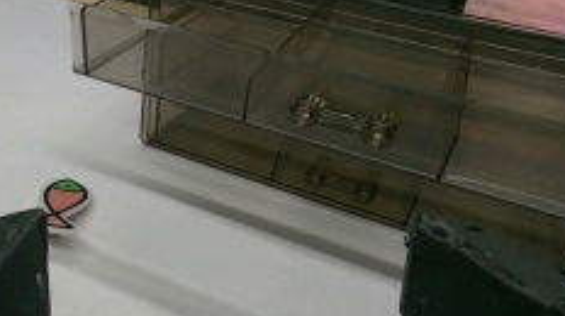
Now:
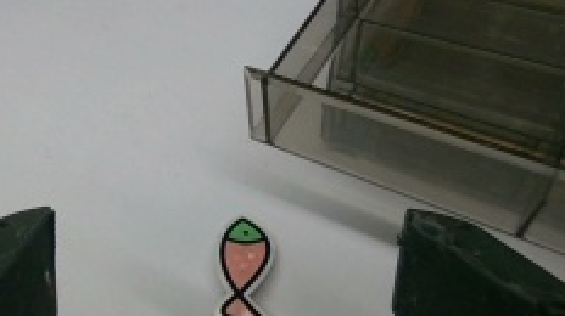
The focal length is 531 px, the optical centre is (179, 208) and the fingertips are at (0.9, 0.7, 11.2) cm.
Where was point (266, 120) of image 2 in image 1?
[84, 49]
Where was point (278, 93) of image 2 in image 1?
[96, 19]
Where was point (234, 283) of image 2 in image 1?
[53, 212]
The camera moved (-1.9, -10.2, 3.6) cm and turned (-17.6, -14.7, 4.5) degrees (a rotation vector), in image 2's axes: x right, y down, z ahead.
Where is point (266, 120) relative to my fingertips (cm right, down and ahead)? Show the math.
Match in image 1: (84, 49)
Lens distortion: small
With the camera's turn undone = (84, 49) rotated by (17.6, 14.7, -4.5) degrees = (197, -145)
Disparity in y = -145 - 120 = -265 px
Pixels from centre = -145 - 208 = -353 px
Depth = (focal length · move down - pixels from centre · move ahead) / disparity = (531 · (-10.2) - (-353) · 3.6) / (-265) = (-5416.2 - (-1270.8)) / (-265) = -4145.4 / (-265) = 15.6 cm
Right of the camera = (x - centre x) · depth / focal length = (266 - 179) · 15.6 / 531 = 2.6 cm
Down from the camera = (y - centre y) · depth / focal length = (120 - 208) · 15.6 / 531 = -2.6 cm
From the fingertips = (right, down, depth) - fingertips = (2.6, -2.6, 15.6) - (0.9, 0.7, 11.2) = (1.7, -3.3, 4.4) cm
Is that point where the fingertips would close? no
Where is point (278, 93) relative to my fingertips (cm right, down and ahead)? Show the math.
Match in image 1: (96, 19)
Lens distortion: small
With the camera's turn undone = (96, 19) rotated by (17.6, 14.7, -4.5) degrees = (207, -188)
Disparity in y = -188 - 93 = -281 px
Pixels from centre = -188 - 208 = -396 px
Depth = (focal length · move down - pixels from centre · move ahead) / disparity = (531 · (-10.2) - (-396) · 3.6) / (-281) = (-5416.2 - (-1425.6)) / (-281) = -3990.6 / (-281) = 14.2 cm
Right of the camera = (x - centre x) · depth / focal length = (278 - 179) · 14.2 / 531 = 2.6 cm
Down from the camera = (y - centre y) · depth / focal length = (93 - 208) · 14.2 / 531 = -3.1 cm
From the fingertips = (right, down, depth) - fingertips = (2.6, -3.1, 14.2) - (0.9, 0.7, 11.2) = (1.7, -3.8, 3.0) cm
Is that point where the fingertips would close? no
